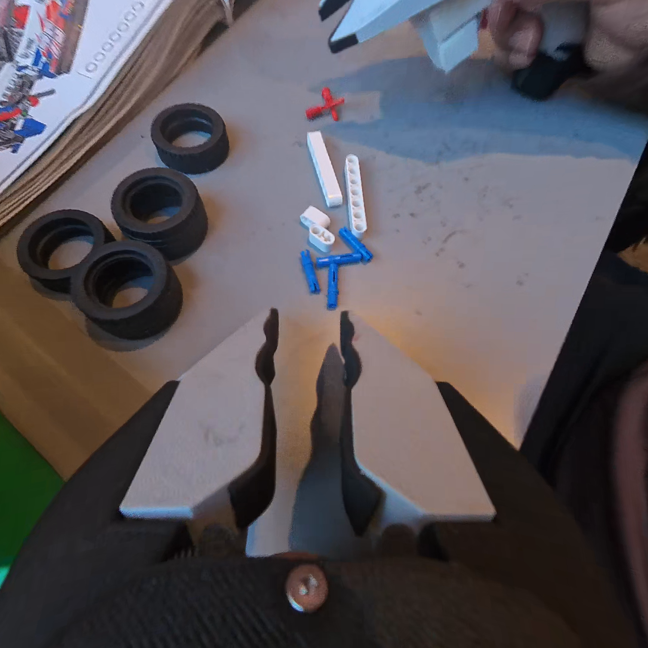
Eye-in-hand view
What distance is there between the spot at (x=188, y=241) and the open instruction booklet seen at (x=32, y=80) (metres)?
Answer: The distance is about 0.143 metres.
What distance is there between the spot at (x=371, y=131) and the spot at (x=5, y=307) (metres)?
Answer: The distance is about 0.231 metres.
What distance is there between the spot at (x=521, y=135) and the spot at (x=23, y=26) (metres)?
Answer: The distance is about 0.321 metres.
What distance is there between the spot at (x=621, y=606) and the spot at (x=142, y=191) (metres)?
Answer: The distance is about 0.341 metres.
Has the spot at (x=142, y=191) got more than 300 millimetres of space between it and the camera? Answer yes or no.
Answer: no
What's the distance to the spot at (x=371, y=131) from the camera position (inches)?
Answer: Depth: 9.2 inches.
